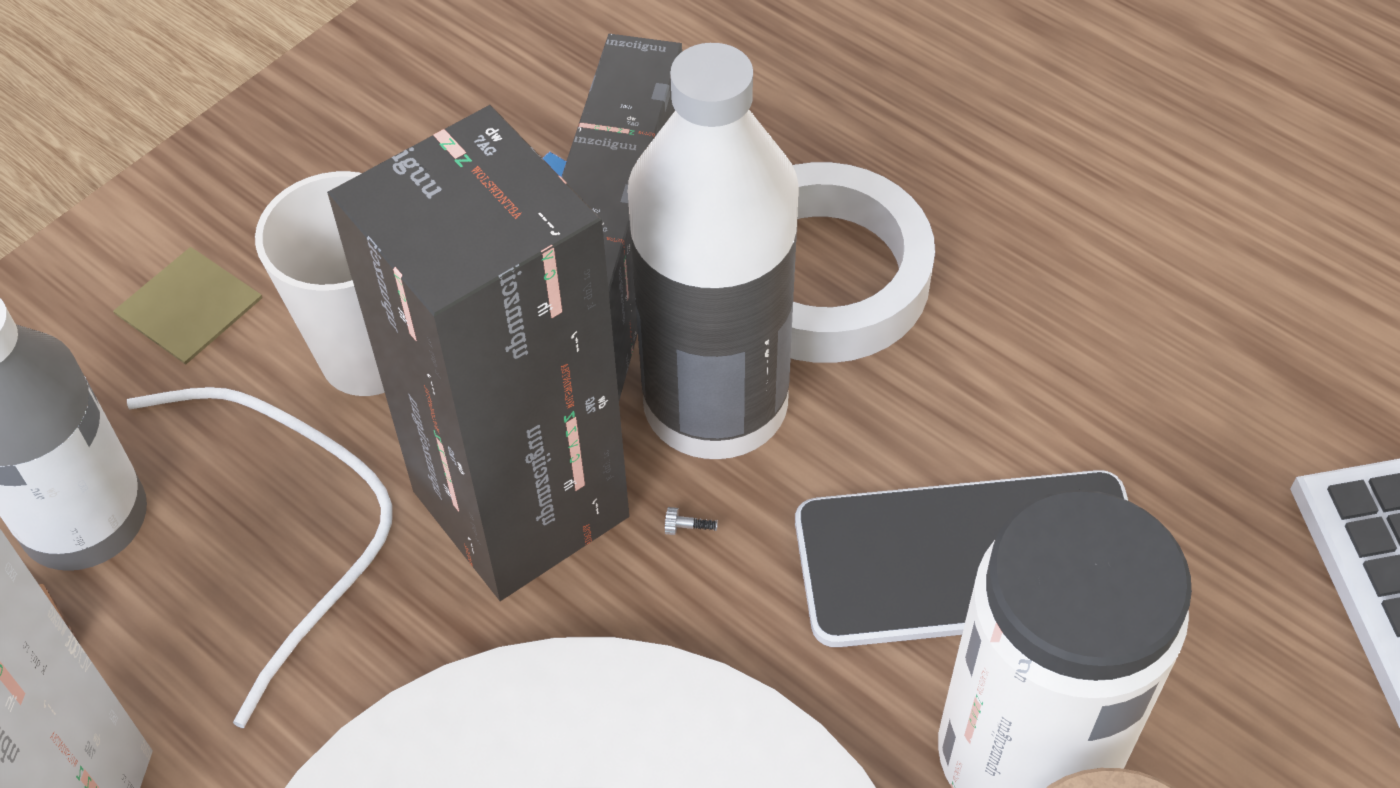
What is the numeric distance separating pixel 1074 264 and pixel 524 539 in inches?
12.21

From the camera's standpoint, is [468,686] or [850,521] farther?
[850,521]

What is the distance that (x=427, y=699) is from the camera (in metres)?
0.689

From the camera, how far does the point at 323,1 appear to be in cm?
211.2

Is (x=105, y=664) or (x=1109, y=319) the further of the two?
(x=1109, y=319)

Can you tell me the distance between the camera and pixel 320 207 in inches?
30.11

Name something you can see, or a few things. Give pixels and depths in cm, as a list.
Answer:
- jar (1064, 642): 55.5 cm
- tile (188, 305): 82.8 cm

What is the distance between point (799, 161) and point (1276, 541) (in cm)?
30.1

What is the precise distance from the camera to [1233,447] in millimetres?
776

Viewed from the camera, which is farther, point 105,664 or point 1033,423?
point 1033,423

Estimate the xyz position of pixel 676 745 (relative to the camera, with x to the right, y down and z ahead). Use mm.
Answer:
(-9, 140, 687)

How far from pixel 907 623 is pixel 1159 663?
16.3 centimetres

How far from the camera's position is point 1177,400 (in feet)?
2.596

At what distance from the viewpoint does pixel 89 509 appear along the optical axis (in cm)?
72.1

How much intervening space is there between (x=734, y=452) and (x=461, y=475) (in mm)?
153

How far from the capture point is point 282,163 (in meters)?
0.883

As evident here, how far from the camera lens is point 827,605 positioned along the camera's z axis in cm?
72.4

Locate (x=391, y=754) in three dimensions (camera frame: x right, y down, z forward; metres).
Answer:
(-0.122, 0.143, 0.680)
